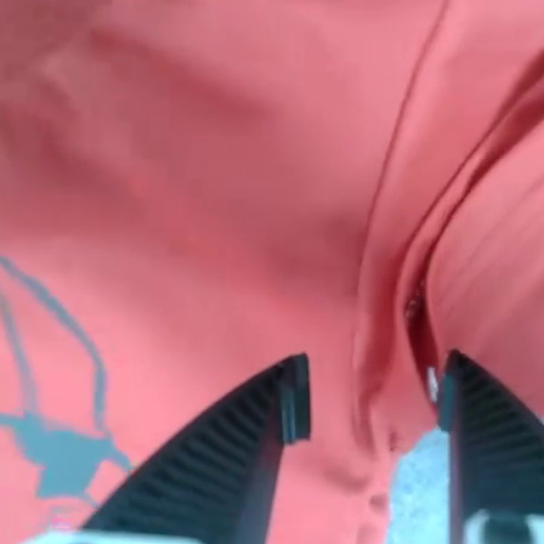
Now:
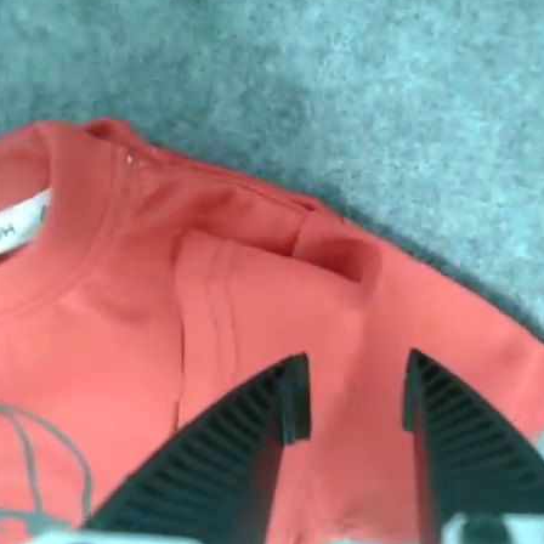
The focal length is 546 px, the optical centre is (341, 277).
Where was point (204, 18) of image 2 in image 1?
out of view
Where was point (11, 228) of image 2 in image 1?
out of view
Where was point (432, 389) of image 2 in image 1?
on the gripper
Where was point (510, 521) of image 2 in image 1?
on the gripper
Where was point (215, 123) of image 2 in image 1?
out of view
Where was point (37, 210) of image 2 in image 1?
out of view
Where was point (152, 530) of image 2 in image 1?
on the gripper
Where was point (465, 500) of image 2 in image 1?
on the gripper
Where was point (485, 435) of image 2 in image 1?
on the gripper
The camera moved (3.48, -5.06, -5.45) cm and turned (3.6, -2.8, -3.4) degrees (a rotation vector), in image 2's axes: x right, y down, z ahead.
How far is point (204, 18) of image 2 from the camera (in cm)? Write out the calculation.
Same point in image 1: out of view, so can't triangulate
Depth by eye: about 15.5 cm
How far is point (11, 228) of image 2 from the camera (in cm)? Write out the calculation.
Same point in image 1: out of view, so can't triangulate
Depth by eye: about 14.7 cm
